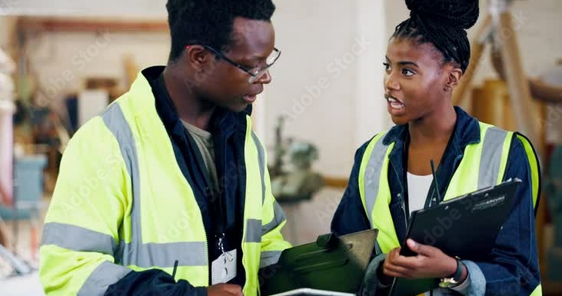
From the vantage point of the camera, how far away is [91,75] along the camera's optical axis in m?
11.5

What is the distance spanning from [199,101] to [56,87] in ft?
33.4

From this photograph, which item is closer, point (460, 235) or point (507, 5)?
point (460, 235)

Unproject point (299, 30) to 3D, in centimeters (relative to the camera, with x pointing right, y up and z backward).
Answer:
(16, 101, -662)

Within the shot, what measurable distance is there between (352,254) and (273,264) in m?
0.24

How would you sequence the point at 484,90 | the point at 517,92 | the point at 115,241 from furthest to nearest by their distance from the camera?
the point at 484,90
the point at 517,92
the point at 115,241

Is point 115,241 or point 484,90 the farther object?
point 484,90

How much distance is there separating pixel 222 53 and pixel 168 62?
14cm

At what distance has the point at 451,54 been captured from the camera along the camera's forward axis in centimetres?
180

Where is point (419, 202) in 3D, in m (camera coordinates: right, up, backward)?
(0.32, -0.13, -1.79)

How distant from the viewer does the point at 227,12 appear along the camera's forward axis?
5.22ft

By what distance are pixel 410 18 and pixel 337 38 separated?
4.84 metres

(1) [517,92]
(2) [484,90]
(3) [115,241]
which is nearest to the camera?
(3) [115,241]

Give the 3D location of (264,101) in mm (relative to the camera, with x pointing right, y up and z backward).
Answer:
(-140, 400, -6640)

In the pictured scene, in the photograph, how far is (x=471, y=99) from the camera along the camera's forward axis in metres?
6.39

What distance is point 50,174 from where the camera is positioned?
11456 millimetres

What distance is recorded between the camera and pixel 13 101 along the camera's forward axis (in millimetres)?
9598

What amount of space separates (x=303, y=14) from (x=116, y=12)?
1590 mm

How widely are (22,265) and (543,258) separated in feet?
14.1

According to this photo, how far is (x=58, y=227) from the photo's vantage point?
1.46 metres

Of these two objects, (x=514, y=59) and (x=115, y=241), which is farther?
(x=514, y=59)

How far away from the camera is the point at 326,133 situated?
22.0ft

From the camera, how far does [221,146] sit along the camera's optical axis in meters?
1.68
